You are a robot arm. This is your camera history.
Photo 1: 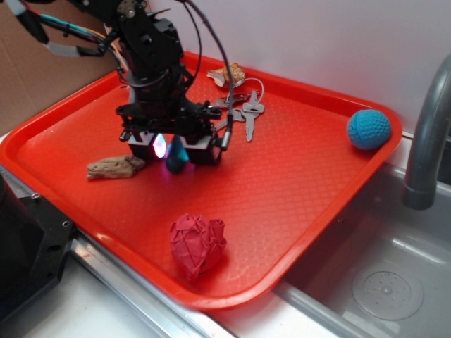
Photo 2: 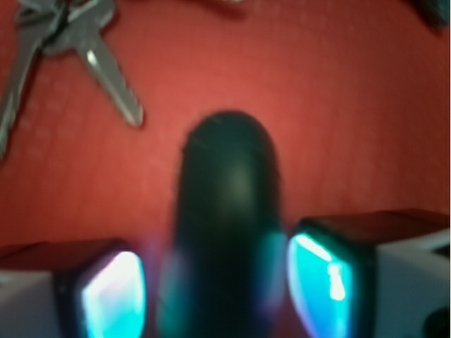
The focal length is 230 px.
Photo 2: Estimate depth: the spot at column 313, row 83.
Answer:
Approx. 9.7 cm.
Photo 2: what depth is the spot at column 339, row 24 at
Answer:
Approx. 9.8 cm.
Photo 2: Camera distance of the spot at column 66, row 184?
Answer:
Approx. 9.2 cm.
